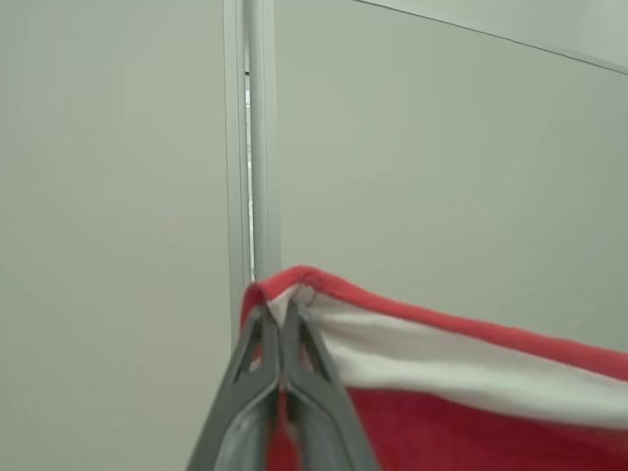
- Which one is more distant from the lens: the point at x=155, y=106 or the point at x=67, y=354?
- The point at x=155, y=106 is the farther one.
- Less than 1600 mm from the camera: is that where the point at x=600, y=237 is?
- yes
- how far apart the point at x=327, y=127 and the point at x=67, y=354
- About 473 mm, straight-line.
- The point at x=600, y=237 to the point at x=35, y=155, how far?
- Somewhere around 1010 mm.
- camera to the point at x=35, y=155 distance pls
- 491 mm or so.
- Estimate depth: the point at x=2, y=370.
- Somewhere near 428 mm.
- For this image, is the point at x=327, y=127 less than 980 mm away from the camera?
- yes
